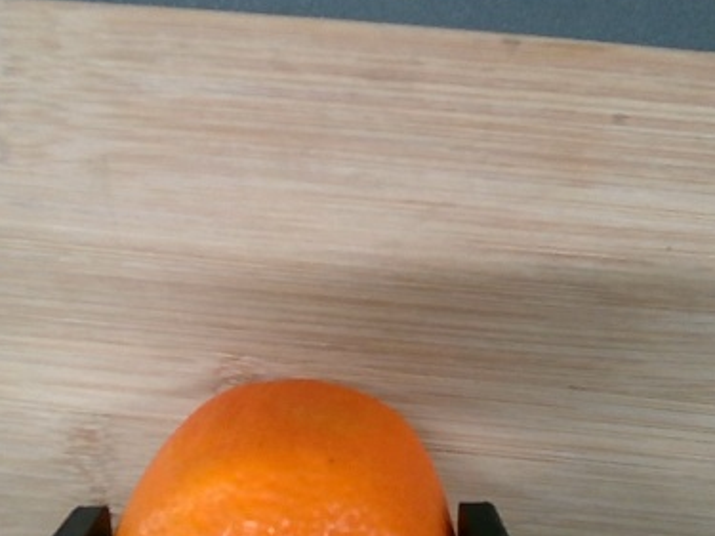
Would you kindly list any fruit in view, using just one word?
Orange
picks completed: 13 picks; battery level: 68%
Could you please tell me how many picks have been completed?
13 picks have been completed.
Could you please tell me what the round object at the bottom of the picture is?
It is an orange citrus fruit, partly cut off by the bottom edge.
Give me the range from the camera to the spot at (243, 105). Use millimetres.
~155 mm
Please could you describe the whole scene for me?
A bright orange fruit sits at the bottom of the view between two dark gripper tips. Beneath it is a pale wooden surface with visible grain, and a strip of dark grey-blue shows along the top edge.
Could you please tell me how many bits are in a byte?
Eight bits
